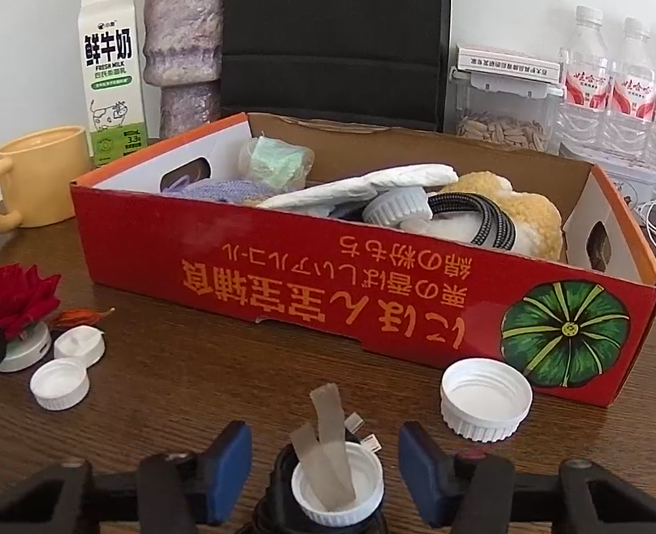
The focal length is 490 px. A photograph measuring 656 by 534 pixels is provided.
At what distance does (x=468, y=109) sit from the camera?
0.47m

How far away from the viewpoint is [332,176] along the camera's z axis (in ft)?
1.49

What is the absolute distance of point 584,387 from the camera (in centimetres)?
20.5

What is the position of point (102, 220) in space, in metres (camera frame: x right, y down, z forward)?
(-0.135, -0.030, 0.270)

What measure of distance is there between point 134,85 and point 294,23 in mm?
212

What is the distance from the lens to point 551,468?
0.18 m

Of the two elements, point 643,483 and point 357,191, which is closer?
point 643,483

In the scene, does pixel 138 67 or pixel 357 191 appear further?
pixel 138 67

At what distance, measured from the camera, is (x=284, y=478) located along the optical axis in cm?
15.6

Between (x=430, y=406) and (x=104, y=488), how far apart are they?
0.16m

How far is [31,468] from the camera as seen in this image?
0.17 m

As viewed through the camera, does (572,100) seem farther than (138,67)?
No

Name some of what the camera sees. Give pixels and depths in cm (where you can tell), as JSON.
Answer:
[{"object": "red cardboard box", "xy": [358, 297], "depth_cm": 23.0}, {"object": "coiled black cable", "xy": [272, 532]}, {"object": "white bottle cap", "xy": [364, 476], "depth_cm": 14.8}, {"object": "larger white cap", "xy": [485, 399], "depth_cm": 19.9}]

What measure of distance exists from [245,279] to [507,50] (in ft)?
1.55

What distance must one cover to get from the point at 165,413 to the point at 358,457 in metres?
0.10

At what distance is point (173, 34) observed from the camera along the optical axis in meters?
0.52

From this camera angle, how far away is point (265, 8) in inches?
19.58

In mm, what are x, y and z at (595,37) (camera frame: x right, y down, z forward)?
(309, -276, 459)
